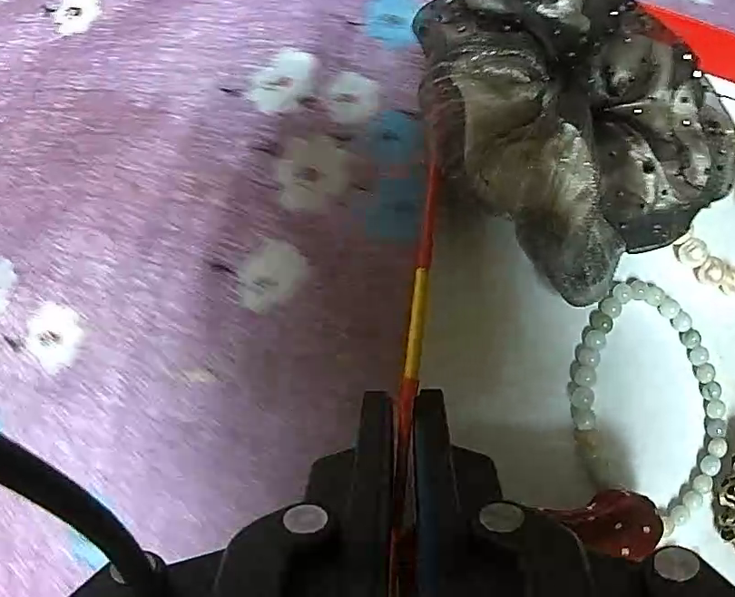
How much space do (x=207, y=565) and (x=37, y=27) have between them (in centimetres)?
21.2

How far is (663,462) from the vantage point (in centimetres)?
13.3

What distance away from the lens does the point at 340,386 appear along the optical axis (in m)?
0.153

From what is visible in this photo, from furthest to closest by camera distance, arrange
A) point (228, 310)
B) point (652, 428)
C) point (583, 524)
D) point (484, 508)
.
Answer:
point (228, 310)
point (652, 428)
point (583, 524)
point (484, 508)

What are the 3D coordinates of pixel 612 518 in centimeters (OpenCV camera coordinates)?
(5.3, 4.9, 10.7)

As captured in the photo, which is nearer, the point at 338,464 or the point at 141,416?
the point at 338,464

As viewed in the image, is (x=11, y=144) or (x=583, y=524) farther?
(x=11, y=144)

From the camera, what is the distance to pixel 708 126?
0.385 ft

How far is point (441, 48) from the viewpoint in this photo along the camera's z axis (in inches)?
4.73

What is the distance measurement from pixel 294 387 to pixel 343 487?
0.067 meters

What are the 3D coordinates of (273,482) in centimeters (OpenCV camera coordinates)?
(-2.6, 5.0, 14.5)

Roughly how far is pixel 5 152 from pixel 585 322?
0.198 m

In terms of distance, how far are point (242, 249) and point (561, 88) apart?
9.8cm

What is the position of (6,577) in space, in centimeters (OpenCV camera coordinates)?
(-11.2, 8.7, 13.0)

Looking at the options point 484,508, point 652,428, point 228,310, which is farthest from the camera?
point 228,310

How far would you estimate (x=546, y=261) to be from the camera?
134mm

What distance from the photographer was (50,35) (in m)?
0.178

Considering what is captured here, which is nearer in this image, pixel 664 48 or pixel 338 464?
pixel 338 464

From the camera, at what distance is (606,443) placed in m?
0.134

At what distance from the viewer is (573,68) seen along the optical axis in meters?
0.122

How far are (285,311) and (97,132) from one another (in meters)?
0.091

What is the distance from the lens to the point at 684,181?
0.398ft

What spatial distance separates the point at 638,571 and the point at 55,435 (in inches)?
5.95
